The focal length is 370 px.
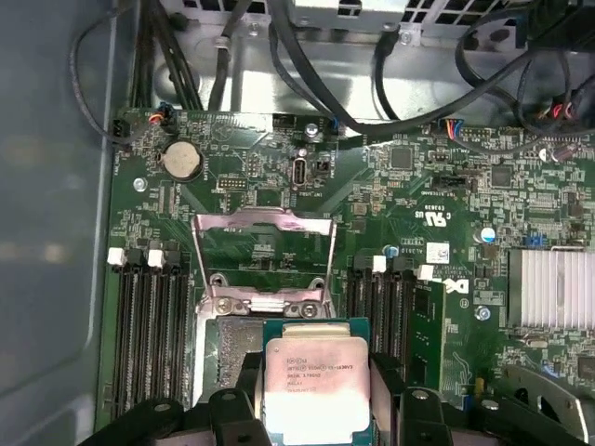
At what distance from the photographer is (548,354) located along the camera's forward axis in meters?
0.205

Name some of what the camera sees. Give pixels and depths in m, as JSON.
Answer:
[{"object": "cpu cover", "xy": [262, 254], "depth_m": 0.205}, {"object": "finned heat sink", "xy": [553, 289], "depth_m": 0.197}]

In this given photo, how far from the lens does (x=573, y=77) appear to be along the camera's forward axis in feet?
0.705

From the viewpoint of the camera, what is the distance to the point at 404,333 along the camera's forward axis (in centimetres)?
19.9

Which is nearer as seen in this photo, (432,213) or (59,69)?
(59,69)

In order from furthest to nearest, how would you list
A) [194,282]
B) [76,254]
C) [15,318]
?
[194,282]
[76,254]
[15,318]

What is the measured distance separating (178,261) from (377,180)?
0.384 feet

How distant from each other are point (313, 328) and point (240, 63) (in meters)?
0.164

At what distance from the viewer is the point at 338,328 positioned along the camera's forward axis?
0.518ft

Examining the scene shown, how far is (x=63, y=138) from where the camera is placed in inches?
6.53

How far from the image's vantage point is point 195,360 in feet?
0.655

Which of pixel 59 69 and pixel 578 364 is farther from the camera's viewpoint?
pixel 578 364

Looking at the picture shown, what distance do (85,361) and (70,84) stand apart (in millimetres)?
138

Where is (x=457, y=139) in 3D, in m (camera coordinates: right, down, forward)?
(0.086, -0.046, 0.194)

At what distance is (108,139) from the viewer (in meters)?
0.201

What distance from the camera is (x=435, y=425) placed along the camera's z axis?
0.093 metres

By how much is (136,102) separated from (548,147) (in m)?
0.244

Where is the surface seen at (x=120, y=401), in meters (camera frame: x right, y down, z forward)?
(-0.095, 0.094, 0.197)
